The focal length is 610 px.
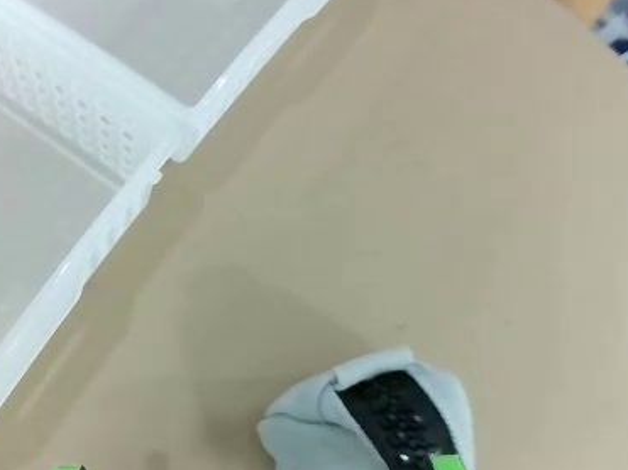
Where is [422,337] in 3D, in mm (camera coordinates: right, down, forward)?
(54, 49, 296)

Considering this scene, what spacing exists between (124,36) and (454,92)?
0.181 metres

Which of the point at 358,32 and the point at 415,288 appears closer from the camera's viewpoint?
the point at 415,288

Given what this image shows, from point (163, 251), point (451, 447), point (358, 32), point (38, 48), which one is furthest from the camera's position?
point (358, 32)

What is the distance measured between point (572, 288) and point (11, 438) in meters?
0.299

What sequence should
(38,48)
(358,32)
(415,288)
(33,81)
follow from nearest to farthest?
(38,48)
(33,81)
(415,288)
(358,32)

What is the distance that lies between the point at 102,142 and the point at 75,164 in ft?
0.091

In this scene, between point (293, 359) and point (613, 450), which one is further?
point (613, 450)

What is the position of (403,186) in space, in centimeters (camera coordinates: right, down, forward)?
(4.6, -2.5, 31.4)

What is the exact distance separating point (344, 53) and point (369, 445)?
8.22 inches

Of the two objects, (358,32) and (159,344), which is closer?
(159,344)

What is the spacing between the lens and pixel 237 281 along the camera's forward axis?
281 mm

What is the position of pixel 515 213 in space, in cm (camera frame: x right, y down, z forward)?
(11.1, -1.3, 32.8)

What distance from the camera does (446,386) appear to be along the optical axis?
0.218 meters

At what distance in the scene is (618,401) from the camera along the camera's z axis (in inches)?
12.48

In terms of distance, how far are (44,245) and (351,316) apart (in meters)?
0.146

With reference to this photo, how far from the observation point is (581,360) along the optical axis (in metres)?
0.317

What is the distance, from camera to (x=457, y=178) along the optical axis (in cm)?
32.4

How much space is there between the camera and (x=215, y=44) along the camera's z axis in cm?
30.7

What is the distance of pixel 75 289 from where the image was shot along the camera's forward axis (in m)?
0.203

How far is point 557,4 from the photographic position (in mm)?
385

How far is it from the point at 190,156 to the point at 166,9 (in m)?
0.086

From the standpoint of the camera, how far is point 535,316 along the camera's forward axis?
0.316 m
